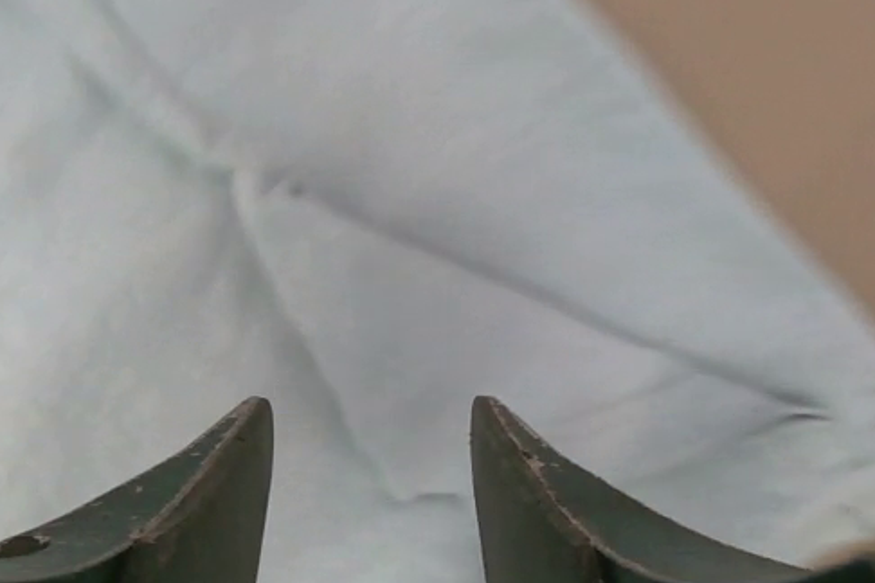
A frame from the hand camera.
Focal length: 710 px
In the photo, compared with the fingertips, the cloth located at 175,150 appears higher.
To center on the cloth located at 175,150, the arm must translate left.
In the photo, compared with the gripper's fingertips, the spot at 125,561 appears lower.
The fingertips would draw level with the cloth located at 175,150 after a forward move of 10.7 centimeters.
